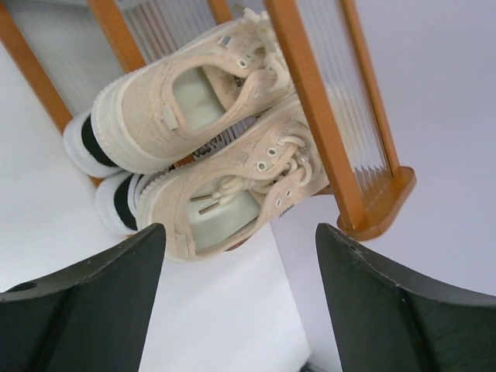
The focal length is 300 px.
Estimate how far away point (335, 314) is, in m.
0.117
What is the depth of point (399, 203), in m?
0.255
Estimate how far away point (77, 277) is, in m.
0.081
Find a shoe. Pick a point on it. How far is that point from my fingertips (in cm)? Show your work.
Where the fingertips would meet: pixel (240, 229), depth ≈ 14.9 cm
Shoe: pixel (212, 201), depth ≈ 24.8 cm
Ahead = object depth - fingertip depth = 24.8 - 14.9 = 9.9 cm
Right of the fingertips ≈ -2.5 cm
Down from the fingertips ≈ -0.9 cm
Straight-line distance = sqrt(ahead^2 + right^2 + down^2) = sqrt(9.9^2 + (-2.5)^2 + (-0.9)^2) = 10.3 cm
